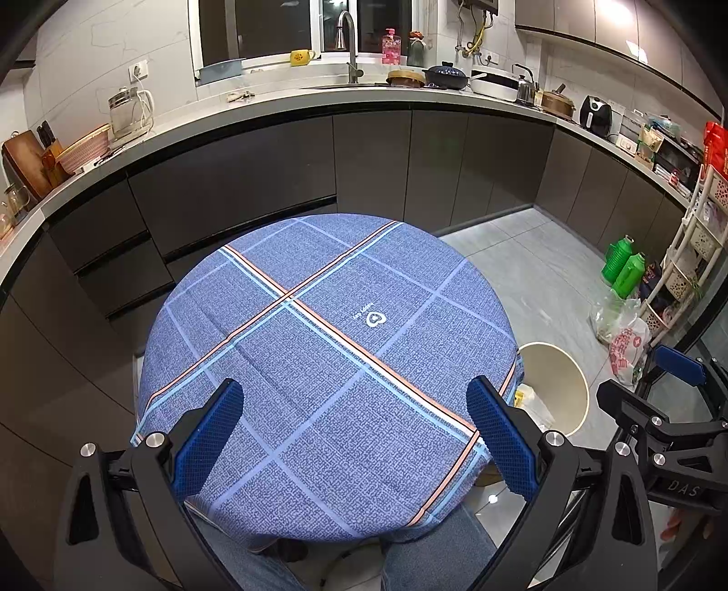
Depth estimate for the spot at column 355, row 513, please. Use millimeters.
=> 218mm
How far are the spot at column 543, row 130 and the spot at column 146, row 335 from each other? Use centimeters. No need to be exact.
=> 254cm
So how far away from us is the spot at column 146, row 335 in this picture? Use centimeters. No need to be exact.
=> 93cm
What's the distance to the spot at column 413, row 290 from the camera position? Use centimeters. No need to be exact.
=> 42cm
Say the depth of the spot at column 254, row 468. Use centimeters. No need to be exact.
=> 25cm
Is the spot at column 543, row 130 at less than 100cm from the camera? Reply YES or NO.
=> NO
